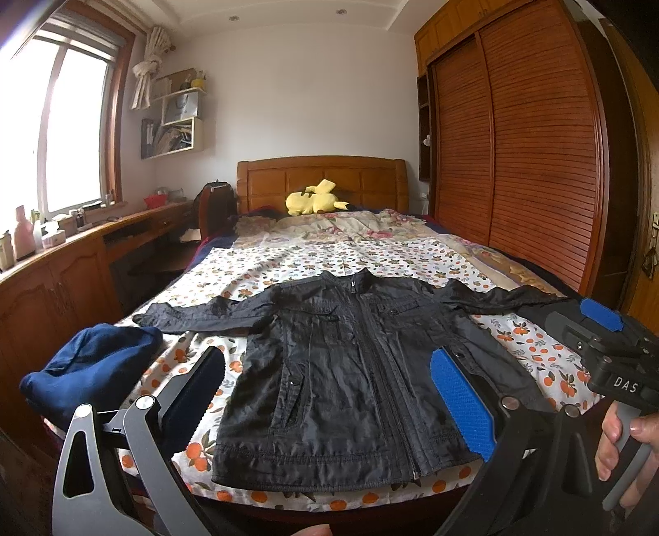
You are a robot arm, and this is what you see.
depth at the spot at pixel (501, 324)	0.6 m.
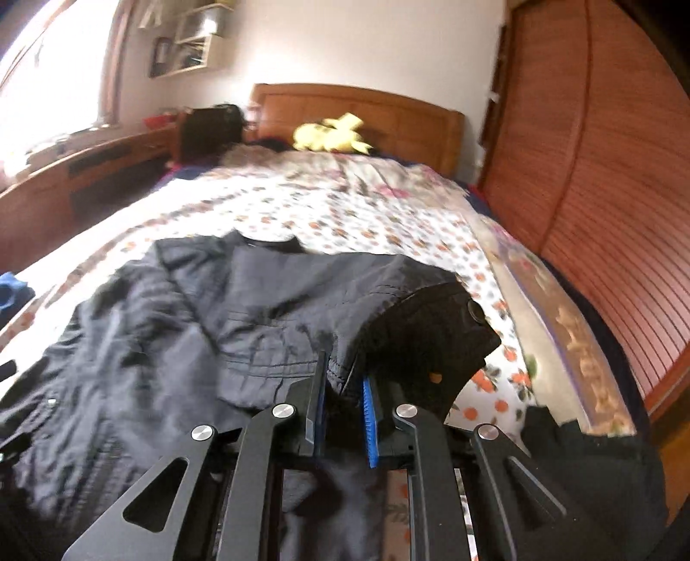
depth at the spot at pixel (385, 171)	1.3 m.
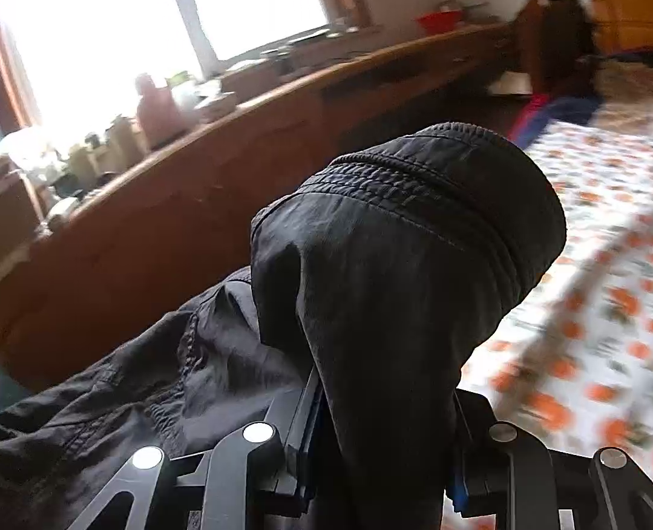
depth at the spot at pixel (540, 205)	0.1 m.
